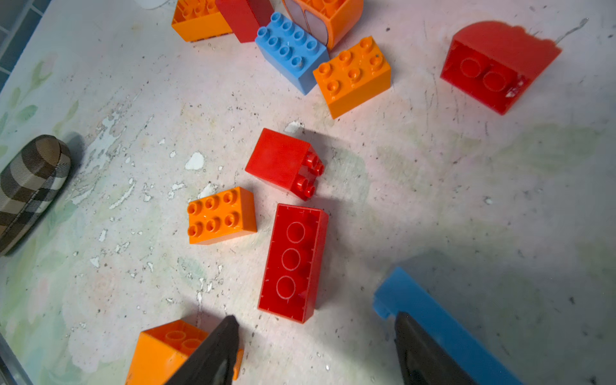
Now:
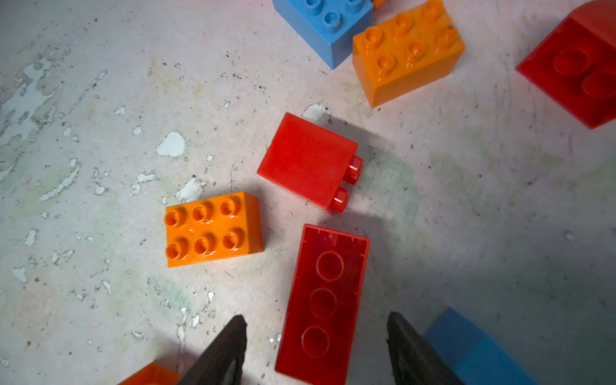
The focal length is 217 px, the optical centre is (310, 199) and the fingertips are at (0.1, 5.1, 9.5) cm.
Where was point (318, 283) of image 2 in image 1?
[288, 245]
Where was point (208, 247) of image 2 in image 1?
[215, 226]
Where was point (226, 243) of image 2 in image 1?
[227, 222]
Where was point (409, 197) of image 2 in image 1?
[362, 182]
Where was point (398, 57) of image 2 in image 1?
[343, 81]
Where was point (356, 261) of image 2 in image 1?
[314, 227]
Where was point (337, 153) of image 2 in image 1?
[297, 151]
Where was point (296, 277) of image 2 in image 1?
[272, 241]
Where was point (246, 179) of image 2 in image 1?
[245, 181]
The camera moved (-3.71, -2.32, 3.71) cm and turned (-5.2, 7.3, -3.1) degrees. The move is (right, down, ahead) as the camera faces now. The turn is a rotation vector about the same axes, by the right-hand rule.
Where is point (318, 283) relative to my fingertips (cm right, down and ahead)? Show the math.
Same point in image 1: (288, 245)
Lens distortion: small
Corrected for the turn = (288, 245) rotated by (5.2, -7.3, 3.1) degrees = (258, 224)
Disparity in x = 258 - 318 = -60 px
Pixels from centre = 258 - 310 = -52 px
Depth = (focal length × move right - pixels from centre × move ahead) / disparity = (217 × (-3.71) - (-52) × 3.71) / (-60) = (-805.07 - (-192.92)) / (-60) = -612.15 / (-60) = 10.2 cm
Right of the camera ≈ 0.4 cm
Down from the camera ≈ 3.7 cm
From the fingertips = (right, down, depth) - fingertips = (0.4, 3.7, 10.2) - (0.1, 5.1, 9.5) = (0.3, -1.4, 0.7) cm
Would closing now pinch that exact spot? maybe
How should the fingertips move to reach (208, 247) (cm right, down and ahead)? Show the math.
Same point in image 1: (215, 226)
Lens distortion: small
Corrected for the turn = (215, 226) rotated by (5.2, -7.3, 3.1) degrees = (180, 201)
Disparity in y = 201 - 247 = -46 px
Pixels from centre = 201 - 199 = 2 px
Depth = (focal length × move down - pixels from centre × move ahead) / disparity = (217 × (-2.32) - 2 × 3.71) / (-46) = (-503.44 - 7.42) / (-46) = -510.86 / (-46) = 11.1 cm
Right of the camera ≈ -5.3 cm
Down from the camera ≈ 2.3 cm
From the fingertips = (right, down, depth) - fingertips = (-5.3, 2.3, 11.1) - (0.1, 5.1, 9.5) = (-5.4, -2.8, 1.6) cm
Would closing now pinch that exact spot? no
